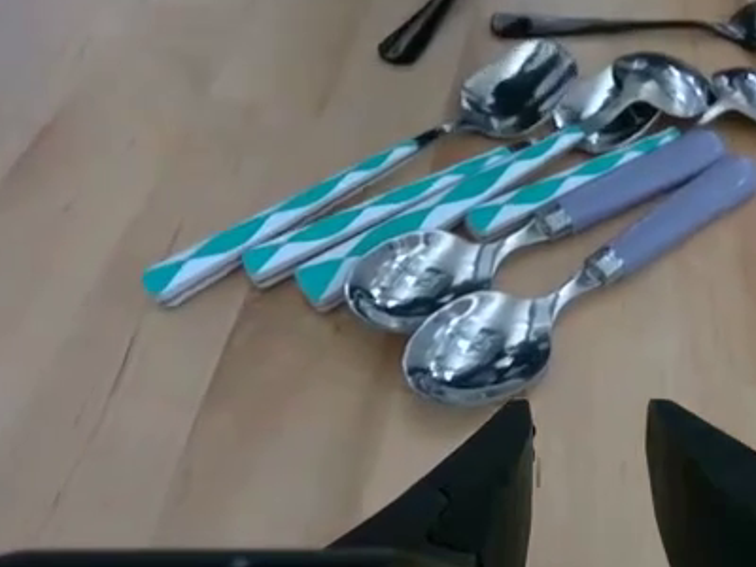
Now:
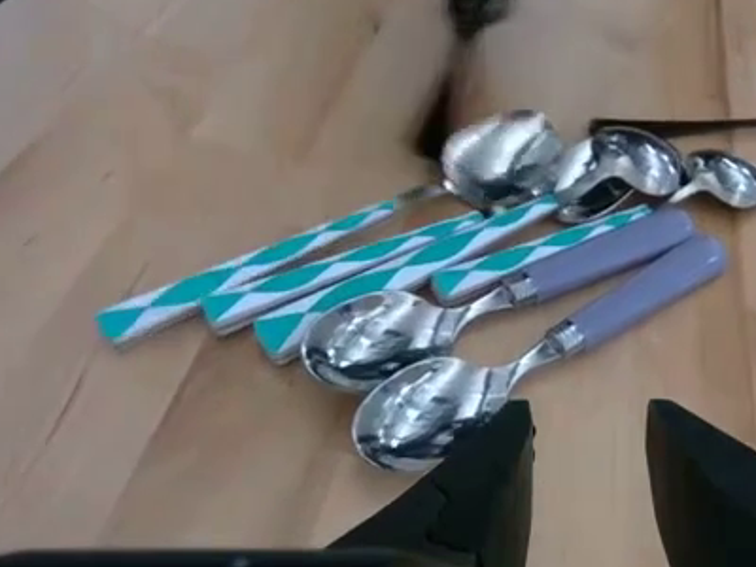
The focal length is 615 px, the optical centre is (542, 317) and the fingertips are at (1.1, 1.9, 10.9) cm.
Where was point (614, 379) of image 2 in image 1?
[657, 302]
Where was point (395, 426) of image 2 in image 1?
[448, 357]
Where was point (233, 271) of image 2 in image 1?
[266, 218]
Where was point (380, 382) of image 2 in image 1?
[426, 318]
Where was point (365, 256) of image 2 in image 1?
[397, 198]
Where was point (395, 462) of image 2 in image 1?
[452, 393]
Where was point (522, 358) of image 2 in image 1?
[562, 288]
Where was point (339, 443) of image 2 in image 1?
[391, 382]
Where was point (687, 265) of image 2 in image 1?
[720, 186]
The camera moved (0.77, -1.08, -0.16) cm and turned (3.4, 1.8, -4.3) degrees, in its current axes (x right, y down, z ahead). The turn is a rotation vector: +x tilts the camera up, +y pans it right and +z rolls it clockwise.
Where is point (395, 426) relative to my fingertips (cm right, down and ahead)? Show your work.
Match in image 1: (448, 357)
Lens distortion: small
With the camera's turn undone = (448, 357) rotated by (-3.4, -1.8, 4.3) degrees = (423, 386)
Disparity in y = 386 − 426 = -40 px
Pixels from centre = 386 − 317 = 69 px
Depth = (focal length × move down − pixels from centre × move ahead) / disparity = (615 × (-1.08) − 69 × (-0.16)) / (-40) = (-664.2 − (-11.04)) / (-40) = -653.16 / (-40) = 16.3 cm
Right of the camera = (x − centre x) × depth / focal length = (395 − 542) × 16.3 / 615 = -3.9 cm
Down from the camera = (y − centre y) × depth / focal length = (426 − 317) × 16.3 / 615 = 2.9 cm
From the fingertips = (right, down, depth) − fingertips = (-3.9, 2.9, 16.3) − (1.1, 1.9, 10.9) = (-5.0, 1.0, 5.4) cm
If I closed now, would that point be between the fingertips? no
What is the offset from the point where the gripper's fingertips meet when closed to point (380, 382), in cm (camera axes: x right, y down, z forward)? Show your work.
Match in image 1: (426, 318)
Lens distortion: small
With the camera's turn undone = (426, 318) rotated by (-3.4, -1.8, 4.3) degrees = (405, 345)
Disparity in y = 345 − 382 = -37 px
Pixels from centre = 345 − 317 = 28 px
Depth = (focal length × move down − pixels from centre × move ahead) / disparity = (615 × (-1.08) − 28 × (-0.16)) / (-37) = (-664.2 − (-4.48)) / (-37) = -659.72 / (-37) = 17.8 cm
Right of the camera = (x − centre x) × depth / focal length = (380 − 542) × 17.8 / 615 = -4.7 cm
Down from the camera = (y − centre y) × depth / focal length = (382 − 317) × 17.8 / 615 = 1.9 cm
From the fingertips = (right, down, depth) − fingertips = (-4.7, 1.9, 17.8) − (1.1, 1.9, 10.9) = (-5.8, 0.0, 6.9) cm
If I closed now, would that point be between the fingertips? no
